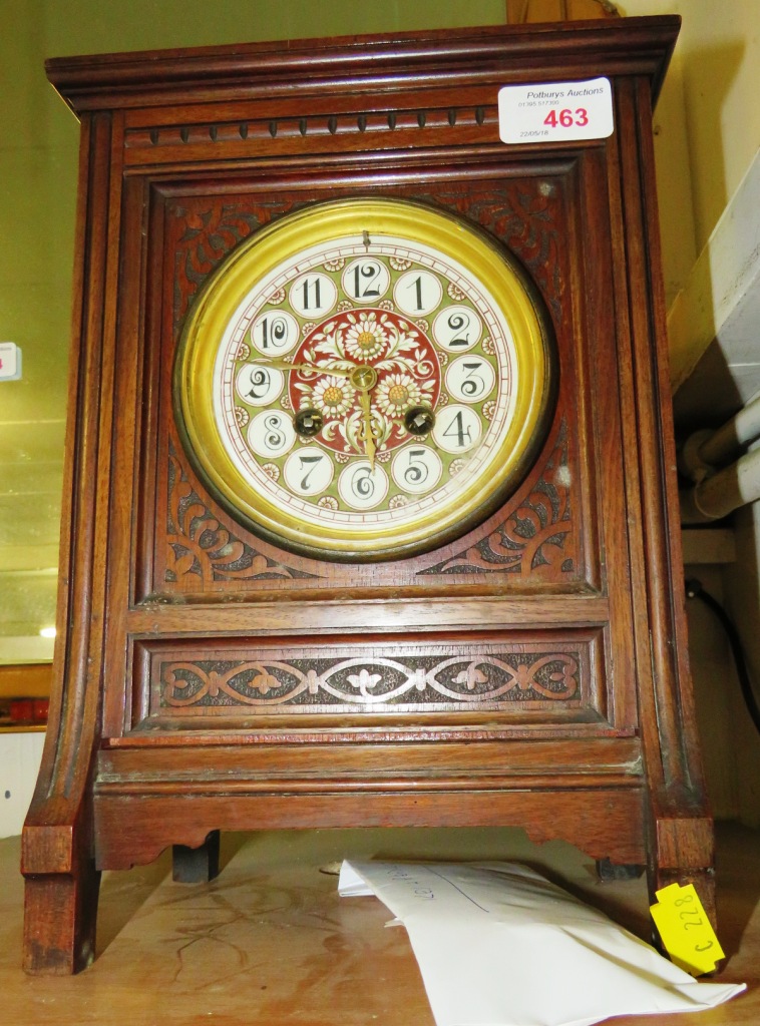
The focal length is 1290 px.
[request] what is distance between the yellow price tag at [686, 930] and the white paper at [555, 111]
I need it in centimetres.
[reply] roughly 32.2 cm
[request] How far is the yellow price tag at [686, 930] from where the picture was taken? I need it in centimetres.
[reply] roughly 44.5 cm
[request] Give me the range from the camera to the clock foot at [60, 921]. I need it in centimetres.
[reply] roughly 46.1 cm
[request] Estimate depth: point [751, 322]. I need it in centimetres.
[reply] roughly 56.8 cm
[request] What's the depth of the clock dial at [364, 381] in this frame? I need it in centimetres.
[reply] roughly 52.5 cm
[request] Tell me how far it is between the clock foot at [60, 921] and the wooden clock case at [375, 641]. I need it in centimetres.
[reply] roughly 15.3 cm
[request] Let me know the depth of the white paper at [555, 111]. I need it in centimetres.
[reply] roughly 52.8 cm
